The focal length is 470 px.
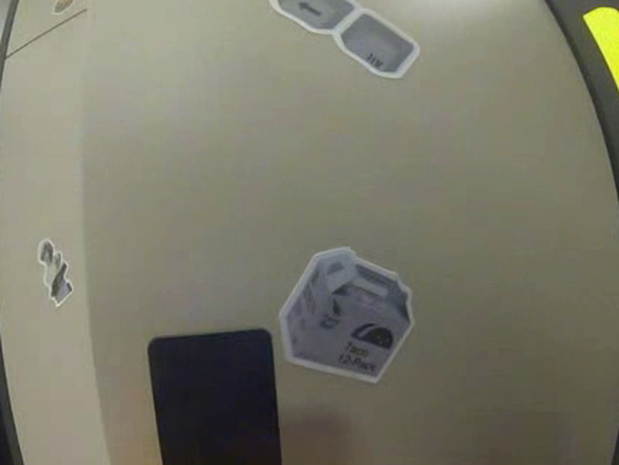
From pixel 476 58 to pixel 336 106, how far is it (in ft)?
0.26

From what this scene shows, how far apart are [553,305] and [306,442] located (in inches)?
4.91

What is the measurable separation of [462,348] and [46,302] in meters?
0.33

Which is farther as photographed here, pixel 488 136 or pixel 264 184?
pixel 488 136

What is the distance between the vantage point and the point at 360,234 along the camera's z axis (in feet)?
0.55

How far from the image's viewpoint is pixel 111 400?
0.14 metres

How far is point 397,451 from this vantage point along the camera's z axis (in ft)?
0.53

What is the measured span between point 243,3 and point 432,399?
0.20 m

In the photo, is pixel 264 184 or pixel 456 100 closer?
pixel 264 184

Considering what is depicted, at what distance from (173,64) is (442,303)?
145mm

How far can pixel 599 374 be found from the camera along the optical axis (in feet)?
0.60

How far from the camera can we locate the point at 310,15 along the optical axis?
6.91 inches

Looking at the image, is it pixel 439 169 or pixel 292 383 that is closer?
pixel 292 383

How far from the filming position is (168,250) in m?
0.15

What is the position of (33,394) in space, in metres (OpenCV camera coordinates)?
(-0.249, 0.159, 0.339)

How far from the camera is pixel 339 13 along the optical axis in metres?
0.18

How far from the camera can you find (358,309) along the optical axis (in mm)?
164

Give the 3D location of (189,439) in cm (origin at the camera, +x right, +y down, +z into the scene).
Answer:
(-3.1, 6.2, 10.8)

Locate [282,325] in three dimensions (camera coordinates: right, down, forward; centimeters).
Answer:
(-0.9, 3.6, 15.6)

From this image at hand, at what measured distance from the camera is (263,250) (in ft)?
0.52

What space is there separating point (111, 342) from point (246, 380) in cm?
5.9
